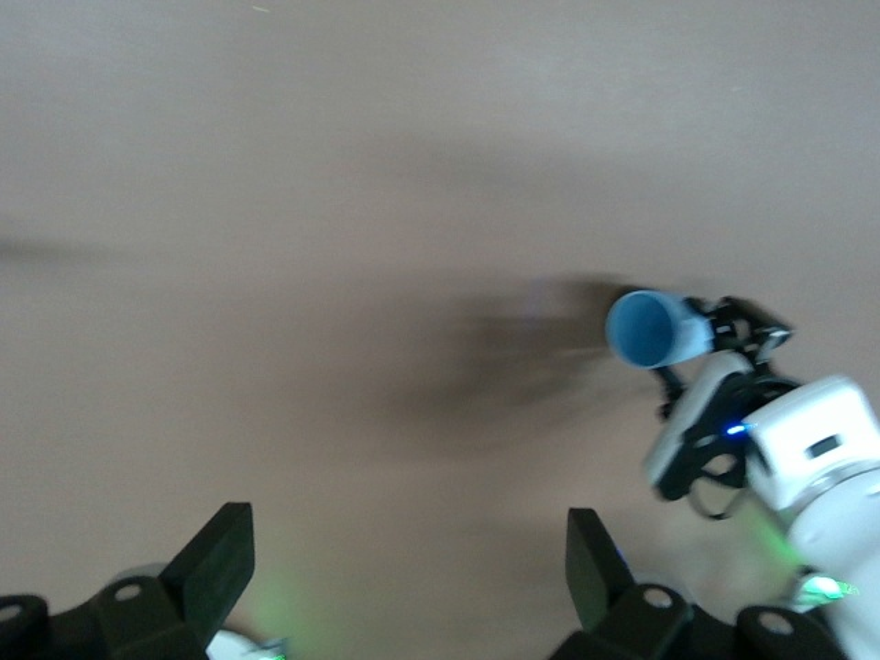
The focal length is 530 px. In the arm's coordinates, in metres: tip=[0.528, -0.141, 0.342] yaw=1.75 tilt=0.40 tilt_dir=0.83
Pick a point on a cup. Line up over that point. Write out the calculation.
Cup: at (653, 329)
Spot straight below the gripper: (333, 259)
Gap right in the picture ≈ 0.283 m
Gap up in the picture ≈ -0.073 m
Picture right, in the arm's axes = (cos(yaw), sin(yaw)) = (cos(1.75), sin(1.75)) = (-0.178, 0.984)
Picture up, in the arm's axes = (-sin(yaw), cos(yaw)) = (-0.984, -0.178)
Move = gap right × picture right + gap up × picture up = 0.283 × (-0.178, 0.984) + (-0.073) × (-0.984, -0.178) = (0.021, 0.291) m
Goal = tip + move = (0.528, -0.141) + (0.021, 0.291) = (0.549, 0.150) m
Distance to move = √(0.021² + 0.291²) = 0.292 m
Lined up to begin with (within 0.02 m)? 0.292 ≥ 0.02, so no
